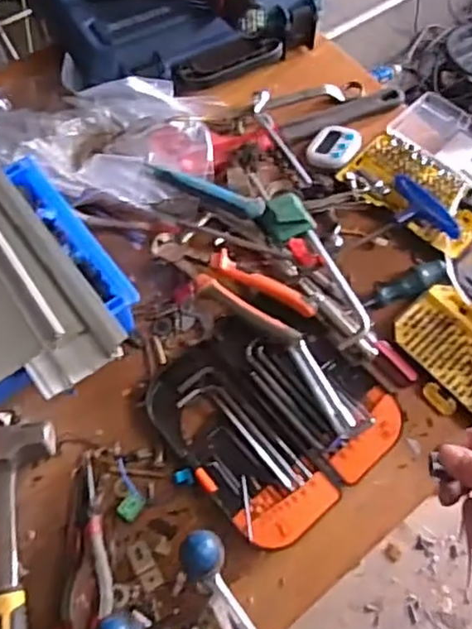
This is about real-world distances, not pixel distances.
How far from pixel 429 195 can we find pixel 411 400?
25.2 centimetres

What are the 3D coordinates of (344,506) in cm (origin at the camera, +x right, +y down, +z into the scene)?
(10.8, 18.9, 64.3)

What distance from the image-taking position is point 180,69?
81.5 centimetres

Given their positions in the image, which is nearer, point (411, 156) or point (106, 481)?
point (106, 481)

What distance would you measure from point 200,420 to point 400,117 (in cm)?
48.7

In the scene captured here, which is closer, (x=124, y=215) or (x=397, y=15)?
(x=124, y=215)

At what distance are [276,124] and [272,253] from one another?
201 millimetres

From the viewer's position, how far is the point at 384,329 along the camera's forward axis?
0.720 m

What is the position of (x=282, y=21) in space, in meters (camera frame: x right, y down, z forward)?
(0.063, -0.399, 0.832)

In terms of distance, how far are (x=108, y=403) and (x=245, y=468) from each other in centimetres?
16.4

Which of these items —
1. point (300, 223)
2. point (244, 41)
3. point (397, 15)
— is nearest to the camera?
point (300, 223)

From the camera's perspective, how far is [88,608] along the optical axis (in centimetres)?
61.2

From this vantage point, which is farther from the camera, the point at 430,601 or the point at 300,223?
the point at 430,601

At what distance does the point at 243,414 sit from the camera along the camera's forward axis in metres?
0.665

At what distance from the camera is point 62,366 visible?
23.76 inches

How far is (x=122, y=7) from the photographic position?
81.0 centimetres

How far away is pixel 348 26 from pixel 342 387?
137.0 centimetres

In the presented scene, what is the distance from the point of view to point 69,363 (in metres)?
0.605

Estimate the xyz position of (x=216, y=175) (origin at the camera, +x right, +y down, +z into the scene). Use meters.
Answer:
(-0.023, -0.173, 0.781)

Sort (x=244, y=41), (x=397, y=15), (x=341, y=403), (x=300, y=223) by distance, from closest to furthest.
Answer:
1. (x=341, y=403)
2. (x=300, y=223)
3. (x=244, y=41)
4. (x=397, y=15)

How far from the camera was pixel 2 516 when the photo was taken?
2.094 feet

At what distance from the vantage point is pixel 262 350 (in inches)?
27.24

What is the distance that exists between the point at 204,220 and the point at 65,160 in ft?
0.592
